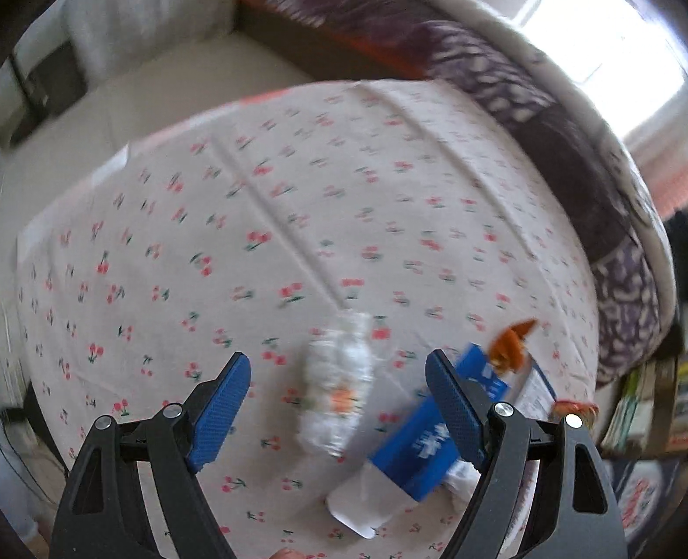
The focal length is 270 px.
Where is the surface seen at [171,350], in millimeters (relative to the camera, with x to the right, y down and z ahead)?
(-113, 46, 146)

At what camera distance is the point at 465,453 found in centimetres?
6.7

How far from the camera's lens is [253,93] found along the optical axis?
0.60m

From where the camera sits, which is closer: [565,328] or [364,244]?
[364,244]

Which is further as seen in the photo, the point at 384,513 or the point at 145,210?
the point at 145,210

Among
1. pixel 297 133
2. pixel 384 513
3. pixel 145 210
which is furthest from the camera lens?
pixel 297 133

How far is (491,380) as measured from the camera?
6.32 inches

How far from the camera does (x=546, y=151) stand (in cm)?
30.3

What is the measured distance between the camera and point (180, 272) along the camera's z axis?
0.530 feet

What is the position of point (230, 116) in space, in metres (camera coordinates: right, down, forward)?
(-0.109, -0.160, 0.211)

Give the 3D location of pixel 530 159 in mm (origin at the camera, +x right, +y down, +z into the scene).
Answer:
(300, -194, 324)

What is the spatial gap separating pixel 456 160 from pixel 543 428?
268 mm

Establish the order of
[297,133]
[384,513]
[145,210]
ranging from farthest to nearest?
1. [297,133]
2. [145,210]
3. [384,513]

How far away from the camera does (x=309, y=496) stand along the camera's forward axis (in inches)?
5.42

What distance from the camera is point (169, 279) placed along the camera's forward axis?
0.519 feet

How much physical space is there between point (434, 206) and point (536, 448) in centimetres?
21.3

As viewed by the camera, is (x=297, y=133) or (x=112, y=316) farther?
(x=297, y=133)

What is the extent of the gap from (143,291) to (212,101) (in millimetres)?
685

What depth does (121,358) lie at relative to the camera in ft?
0.43

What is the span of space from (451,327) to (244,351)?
0.507 ft

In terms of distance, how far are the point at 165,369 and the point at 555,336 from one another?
1.188 feet

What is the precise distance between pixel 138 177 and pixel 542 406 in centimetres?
41.8

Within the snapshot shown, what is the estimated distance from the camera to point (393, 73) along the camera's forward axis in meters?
0.43
